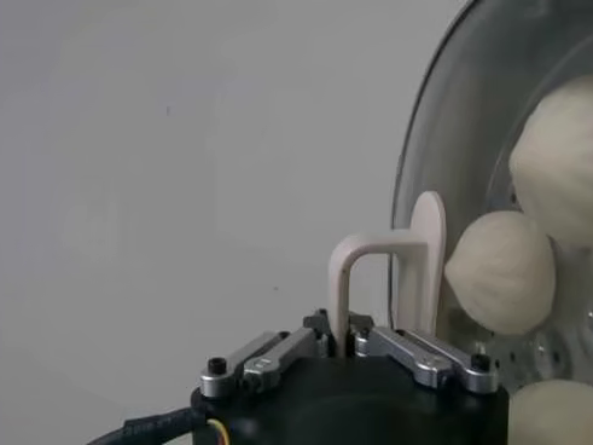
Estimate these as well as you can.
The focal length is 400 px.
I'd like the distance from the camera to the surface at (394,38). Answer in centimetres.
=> Approx. 48.7 centimetres
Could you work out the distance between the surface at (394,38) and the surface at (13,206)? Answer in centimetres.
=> Approx. 52.3 centimetres
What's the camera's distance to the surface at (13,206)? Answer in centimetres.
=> Approx. 51.5 centimetres
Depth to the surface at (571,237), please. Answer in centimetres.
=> Approx. 17.8 centimetres
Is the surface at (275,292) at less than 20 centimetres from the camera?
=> No
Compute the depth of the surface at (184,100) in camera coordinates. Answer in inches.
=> Approx. 19.5 inches
